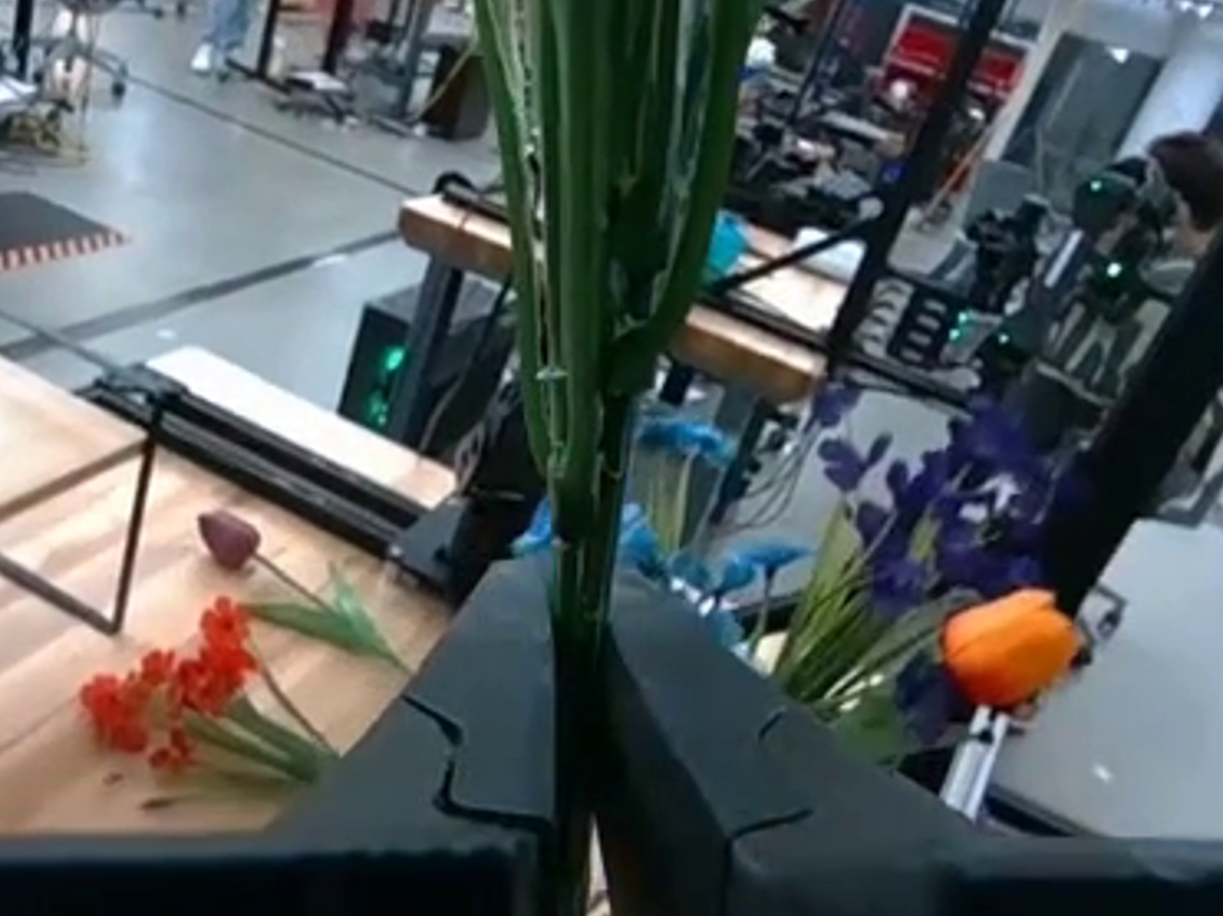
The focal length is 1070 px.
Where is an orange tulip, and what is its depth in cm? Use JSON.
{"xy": [1010, 640], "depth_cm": 37.8}
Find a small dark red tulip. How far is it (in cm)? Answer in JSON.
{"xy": [225, 532], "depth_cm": 78.3}
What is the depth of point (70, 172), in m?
4.069
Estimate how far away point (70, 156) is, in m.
4.227
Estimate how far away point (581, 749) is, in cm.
9.2
